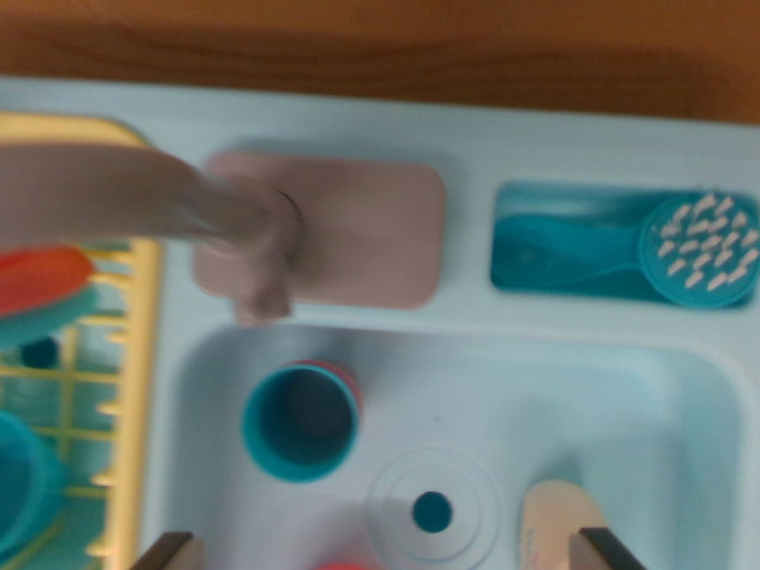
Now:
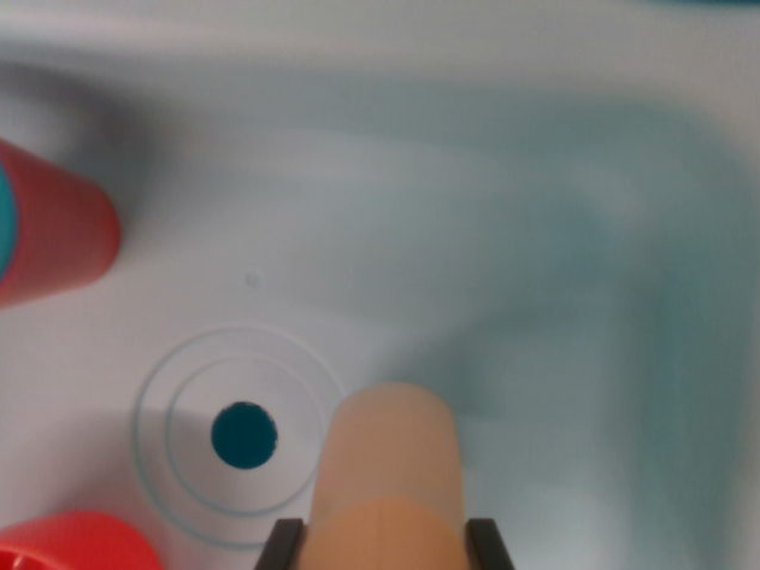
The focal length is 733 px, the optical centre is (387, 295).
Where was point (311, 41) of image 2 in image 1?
[511, 327]
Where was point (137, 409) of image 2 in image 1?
[369, 498]
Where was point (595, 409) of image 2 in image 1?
[644, 486]
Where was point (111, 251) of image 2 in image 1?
[356, 407]
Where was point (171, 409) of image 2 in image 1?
[388, 497]
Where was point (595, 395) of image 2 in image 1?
[643, 478]
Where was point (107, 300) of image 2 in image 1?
hidden
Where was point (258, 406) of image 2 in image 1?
[440, 493]
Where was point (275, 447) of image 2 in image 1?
[452, 518]
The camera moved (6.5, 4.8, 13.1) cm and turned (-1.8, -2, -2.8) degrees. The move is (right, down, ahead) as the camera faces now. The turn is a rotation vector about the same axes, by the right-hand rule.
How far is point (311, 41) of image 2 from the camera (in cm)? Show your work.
Same point in image 1: (511, 327)
Lens distortion: small
Without the rotation = (511, 327) rotated by (1.8, 2, 2.8) degrees = (536, 311)
Disparity in y = 311 - 41 = 270 px
Pixels from centre = 311 - 295 = 16 px
Depth = (focal length × move down - pixels from centre × move ahead) / disparity = (733 × 4.8 - 16 × 13.1) / 270 = (3518.4 - 209.6) / 270 = 3308.8 / 270 = 12.3 cm
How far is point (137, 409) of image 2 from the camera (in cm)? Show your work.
Same point in image 1: (369, 498)
Lens distortion: small
Without the rotation = (369, 498) rotated by (1.8, 2, 2.8) degrees = (385, 473)
Disparity in x = 385 - 137 = 248 px
Pixels from centre = 385 - 387 = -2 px
Depth = (focal length × move right - pixels from centre × move ahead) / disparity = (733 × 6.5 - (-2) × 13.1) / 248 = (4764.5 - (-26.2)) / 248 = 4790.7 / 248 = 19.3 cm
